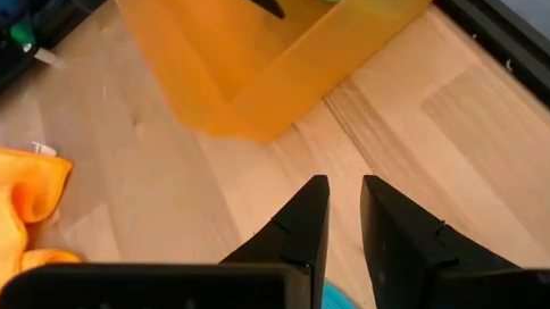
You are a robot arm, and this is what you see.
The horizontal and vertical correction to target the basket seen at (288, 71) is 2.4 cm to the left and 1.7 cm up.
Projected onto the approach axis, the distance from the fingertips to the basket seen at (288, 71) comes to 10.6 cm.
